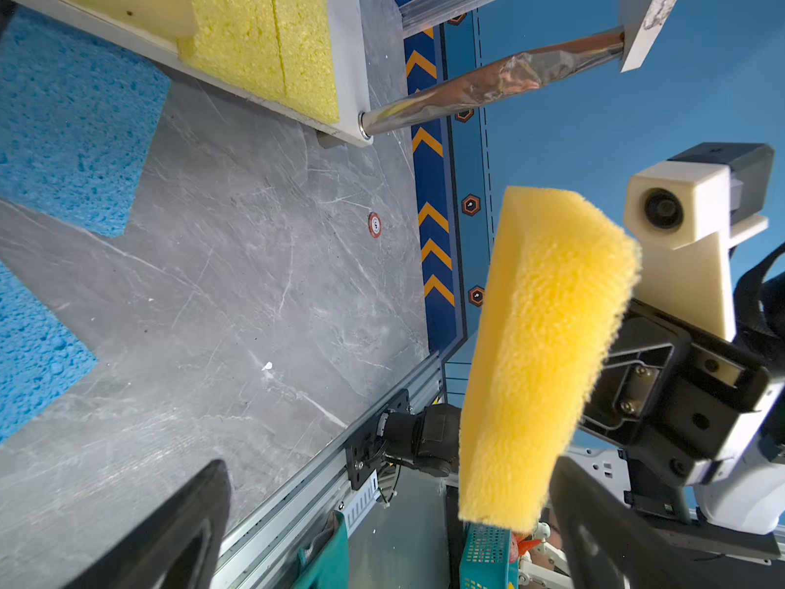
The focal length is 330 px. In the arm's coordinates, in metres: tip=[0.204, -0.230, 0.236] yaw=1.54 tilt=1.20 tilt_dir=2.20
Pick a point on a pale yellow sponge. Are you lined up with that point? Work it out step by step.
Pale yellow sponge: at (231, 47)
Spot straight below the gripper: (49, 412)
Error right in the picture ≈ 0.044 m
Error up in the picture ≈ 0.221 m
Picture right, in the arm's axes = (cos(yaw), sin(yaw)) = (cos(1.54), sin(1.54)) = (0.031, 1.000)
Picture up, in the arm's axes = (-sin(yaw), cos(yaw)) = (-1.000, 0.031)
Move = error right * picture right + error up * picture up = 0.044 * (0.031, 1.000) + 0.221 * (-1.000, 0.031) = (-0.220, 0.051) m
New position = tip + move = (0.204, -0.230) + (-0.220, 0.051) = (-0.016, -0.179) m
Length of the move = sqrt((-0.220)^2 + 0.051^2) = 0.226 m
Lined up (within 0.02 m)? 0.226 >= 0.02, so no
